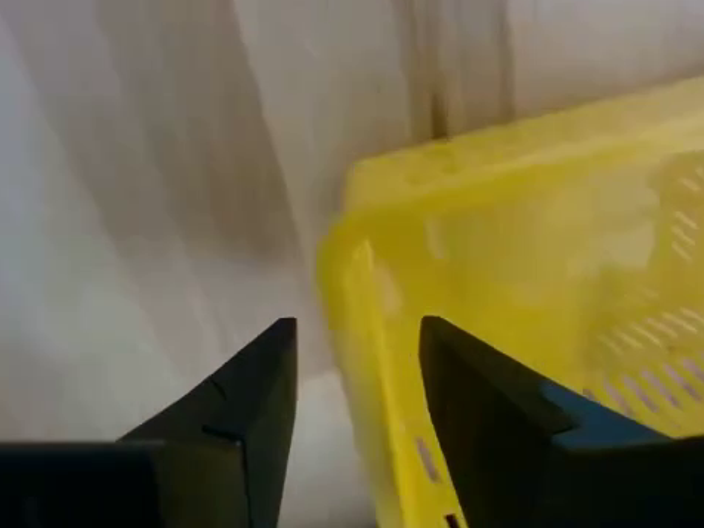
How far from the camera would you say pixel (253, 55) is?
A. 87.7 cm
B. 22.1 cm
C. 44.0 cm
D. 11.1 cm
D.
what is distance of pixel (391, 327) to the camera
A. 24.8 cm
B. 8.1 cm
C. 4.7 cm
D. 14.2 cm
D.
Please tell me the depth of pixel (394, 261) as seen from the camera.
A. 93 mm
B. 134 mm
B.
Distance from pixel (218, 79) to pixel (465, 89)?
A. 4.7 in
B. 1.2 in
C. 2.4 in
C.
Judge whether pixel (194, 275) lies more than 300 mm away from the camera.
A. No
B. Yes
A.
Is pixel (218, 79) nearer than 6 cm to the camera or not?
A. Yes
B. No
B.
